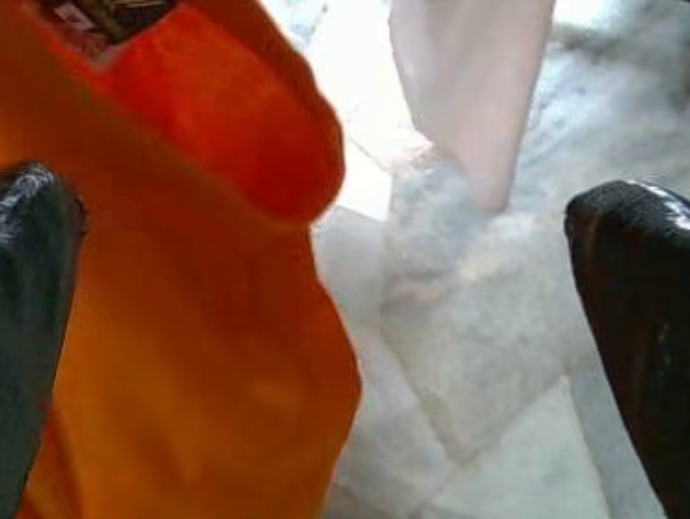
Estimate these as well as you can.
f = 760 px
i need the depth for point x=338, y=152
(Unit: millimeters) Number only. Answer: 212
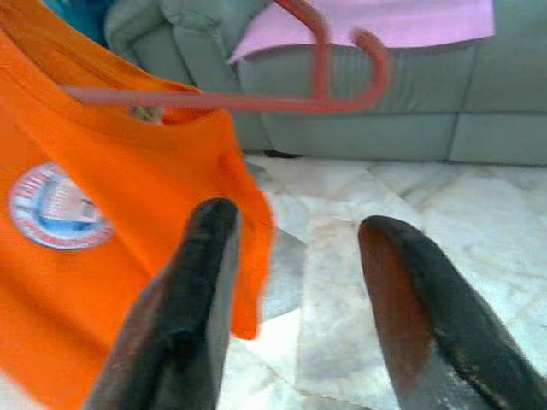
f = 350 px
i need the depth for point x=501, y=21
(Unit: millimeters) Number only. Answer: 700
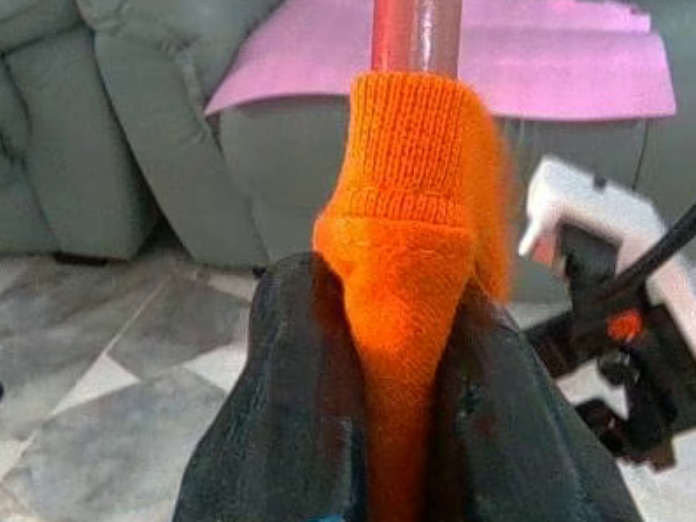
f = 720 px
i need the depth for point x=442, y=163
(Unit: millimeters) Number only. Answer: 74
